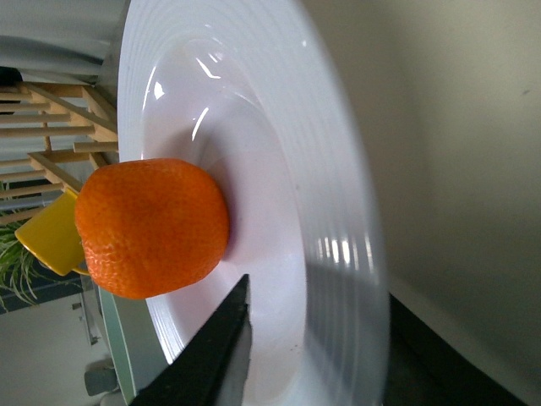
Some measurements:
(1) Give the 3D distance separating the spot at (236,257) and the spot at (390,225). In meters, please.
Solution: 0.102 meters
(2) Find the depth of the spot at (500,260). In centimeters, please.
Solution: 6.8 centimeters
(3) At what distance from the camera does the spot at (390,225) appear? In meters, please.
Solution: 0.089 meters
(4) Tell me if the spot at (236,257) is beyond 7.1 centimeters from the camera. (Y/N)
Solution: Y
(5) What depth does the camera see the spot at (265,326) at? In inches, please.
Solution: 6.1 inches
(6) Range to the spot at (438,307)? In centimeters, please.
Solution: 8.2 centimeters
